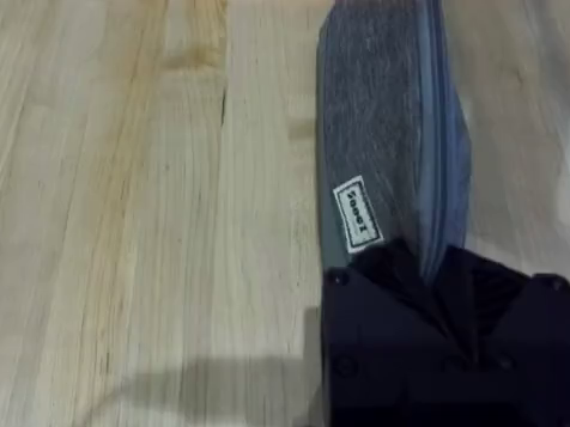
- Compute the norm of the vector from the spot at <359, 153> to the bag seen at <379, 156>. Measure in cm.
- 1.4 cm
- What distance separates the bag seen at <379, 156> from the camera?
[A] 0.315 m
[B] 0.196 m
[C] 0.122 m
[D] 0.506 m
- [B]
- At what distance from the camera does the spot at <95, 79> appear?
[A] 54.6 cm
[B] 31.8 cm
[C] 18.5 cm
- [B]
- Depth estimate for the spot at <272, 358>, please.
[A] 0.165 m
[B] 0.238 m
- [B]
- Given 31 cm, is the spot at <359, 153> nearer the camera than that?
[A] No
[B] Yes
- [B]
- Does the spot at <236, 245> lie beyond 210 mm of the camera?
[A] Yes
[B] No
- [A]
